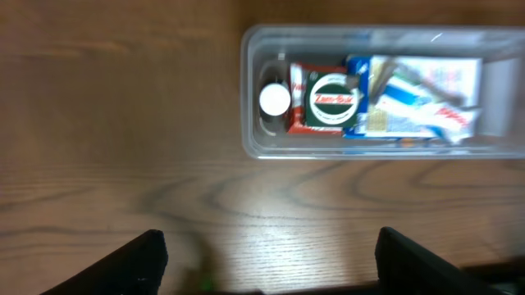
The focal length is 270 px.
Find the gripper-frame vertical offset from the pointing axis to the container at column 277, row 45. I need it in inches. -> The up/down offset of the container at column 277, row 45 from the tool axis, in the gripper frame, is 1.7 in up.
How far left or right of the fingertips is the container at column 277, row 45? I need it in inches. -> Compared with the fingertips, the container at column 277, row 45 sits off to the side by 0.6 in right.
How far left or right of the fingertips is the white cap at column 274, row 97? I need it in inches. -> Taken left-right from the claw, the white cap at column 274, row 97 is located 0.4 in right.
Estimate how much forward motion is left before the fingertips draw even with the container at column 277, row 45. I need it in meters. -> The along-axis distance from the fingertips to the container at column 277, row 45 works out to 0.263 m.
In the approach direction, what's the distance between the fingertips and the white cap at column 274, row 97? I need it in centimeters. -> The white cap at column 274, row 97 lies ahead of the gripper tips, along the gripper axis, by 19.5 cm.
